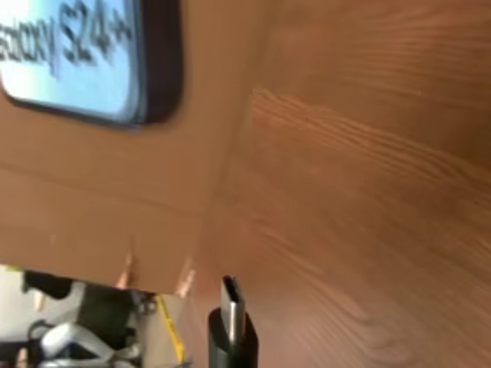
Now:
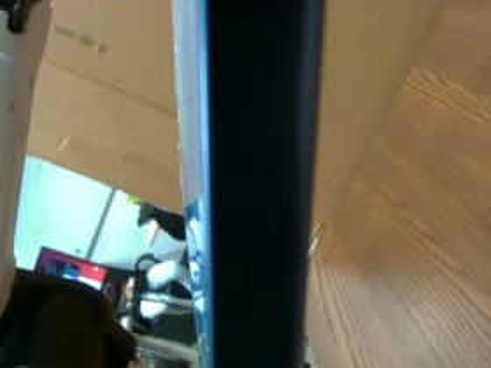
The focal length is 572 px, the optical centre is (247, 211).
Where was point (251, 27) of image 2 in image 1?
moved
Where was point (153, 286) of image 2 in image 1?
[49, 353]
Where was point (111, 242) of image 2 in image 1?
out of view
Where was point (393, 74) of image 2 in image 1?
[235, 97]
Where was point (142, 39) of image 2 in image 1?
out of view
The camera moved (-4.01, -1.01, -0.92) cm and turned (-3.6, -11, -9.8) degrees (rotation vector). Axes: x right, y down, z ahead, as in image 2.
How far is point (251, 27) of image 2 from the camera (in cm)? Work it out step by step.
Match in image 1: it moved, so can't triangulate
Depth ~ 4.2 cm
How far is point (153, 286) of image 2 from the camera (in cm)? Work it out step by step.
Match in image 1: (49, 353)
Lens distortion: small
Corrected for the turn = (49, 353) rotated by (3.6, 11, 9.8) degrees = (150, 285)
Shift in x = 150 - 153 = -3 px, too small to triangulate
Depth ~ 381.1 cm
